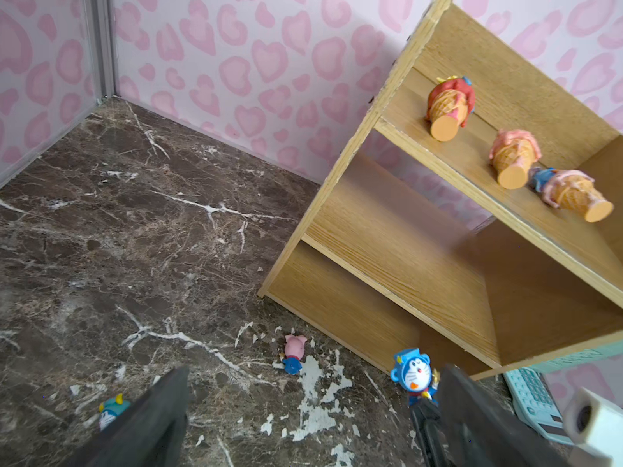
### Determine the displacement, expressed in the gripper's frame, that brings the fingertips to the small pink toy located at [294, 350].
left 2.9 centimeters, then down 22.9 centimeters, then forward 20.6 centimeters

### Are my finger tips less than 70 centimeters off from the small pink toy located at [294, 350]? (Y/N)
Y

